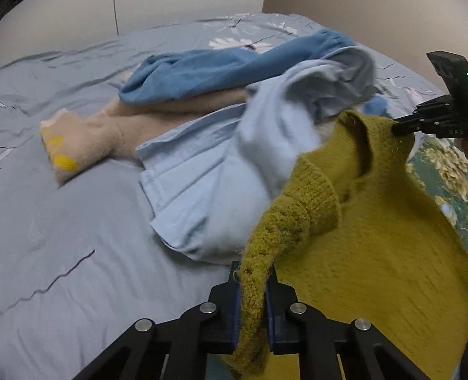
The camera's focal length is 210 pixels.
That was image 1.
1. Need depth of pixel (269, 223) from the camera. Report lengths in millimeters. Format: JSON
{"result_mm": 101}
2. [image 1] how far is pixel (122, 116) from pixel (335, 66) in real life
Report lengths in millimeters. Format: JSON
{"result_mm": 278}
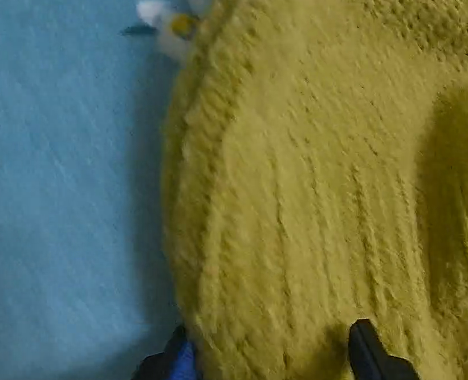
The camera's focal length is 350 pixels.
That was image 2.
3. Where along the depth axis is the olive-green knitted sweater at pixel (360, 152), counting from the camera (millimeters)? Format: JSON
{"result_mm": 142}
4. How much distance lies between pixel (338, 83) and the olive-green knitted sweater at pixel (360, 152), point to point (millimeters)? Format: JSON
{"result_mm": 31}
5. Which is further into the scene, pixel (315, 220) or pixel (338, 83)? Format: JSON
{"result": "pixel (338, 83)"}
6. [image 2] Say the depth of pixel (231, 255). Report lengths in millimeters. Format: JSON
{"result_mm": 106}
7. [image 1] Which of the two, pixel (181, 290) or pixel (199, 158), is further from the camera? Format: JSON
{"result": "pixel (199, 158)"}
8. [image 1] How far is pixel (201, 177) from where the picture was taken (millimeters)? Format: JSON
{"result_mm": 207}
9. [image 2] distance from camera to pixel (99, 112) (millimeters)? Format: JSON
{"result_mm": 130}
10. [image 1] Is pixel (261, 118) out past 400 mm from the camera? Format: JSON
{"result": false}
